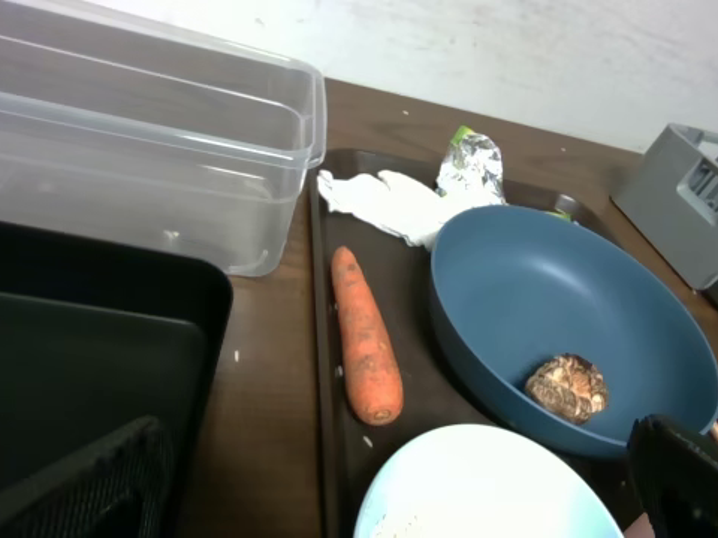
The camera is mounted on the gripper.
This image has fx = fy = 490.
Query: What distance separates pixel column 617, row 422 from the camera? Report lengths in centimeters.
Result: 29.5 cm
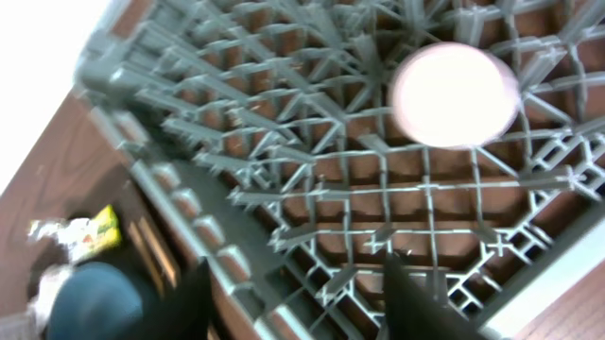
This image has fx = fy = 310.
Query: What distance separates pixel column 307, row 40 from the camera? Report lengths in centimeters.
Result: 32.9 cm
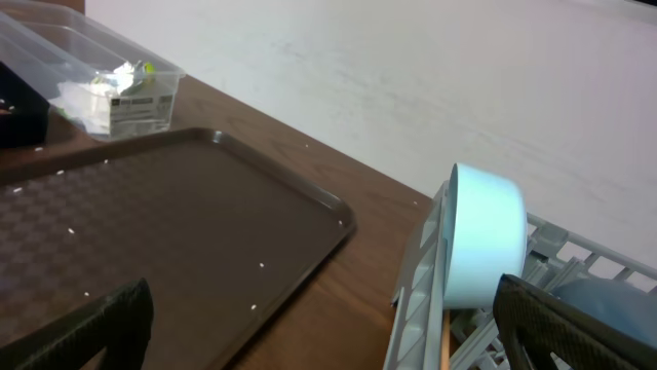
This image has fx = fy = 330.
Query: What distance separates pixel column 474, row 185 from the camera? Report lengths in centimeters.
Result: 24.0 cm
